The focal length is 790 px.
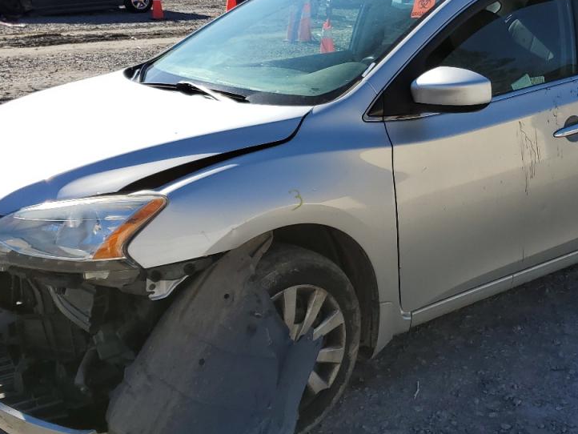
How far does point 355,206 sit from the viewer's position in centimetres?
300

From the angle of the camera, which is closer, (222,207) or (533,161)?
(222,207)

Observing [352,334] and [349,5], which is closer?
[352,334]

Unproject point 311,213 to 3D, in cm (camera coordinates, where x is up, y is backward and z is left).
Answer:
(1, -288, -8)

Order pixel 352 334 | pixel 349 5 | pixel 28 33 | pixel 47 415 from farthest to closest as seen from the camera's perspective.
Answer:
pixel 28 33 → pixel 349 5 → pixel 352 334 → pixel 47 415

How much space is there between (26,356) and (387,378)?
5.14 feet

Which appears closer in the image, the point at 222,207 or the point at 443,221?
the point at 222,207

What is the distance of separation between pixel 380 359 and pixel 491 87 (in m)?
1.39

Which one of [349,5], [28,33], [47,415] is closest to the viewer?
[47,415]

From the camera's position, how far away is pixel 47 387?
281 centimetres

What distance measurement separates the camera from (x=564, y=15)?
3774mm

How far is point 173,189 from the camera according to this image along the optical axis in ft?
8.71

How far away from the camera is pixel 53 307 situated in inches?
114

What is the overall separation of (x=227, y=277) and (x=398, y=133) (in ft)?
3.01

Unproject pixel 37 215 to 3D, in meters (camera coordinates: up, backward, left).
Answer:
(0.01, -2.65, 0.80)

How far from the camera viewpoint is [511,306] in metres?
4.29

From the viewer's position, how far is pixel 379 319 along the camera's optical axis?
326 cm

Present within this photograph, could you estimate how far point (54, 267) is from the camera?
101 inches

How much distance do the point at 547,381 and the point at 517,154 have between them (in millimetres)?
1049

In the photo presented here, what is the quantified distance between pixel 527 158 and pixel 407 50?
77cm

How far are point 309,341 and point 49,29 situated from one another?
1462cm

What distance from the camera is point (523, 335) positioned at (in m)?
3.98

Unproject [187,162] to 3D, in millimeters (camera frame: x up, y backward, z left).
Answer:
(187, -2775, 345)
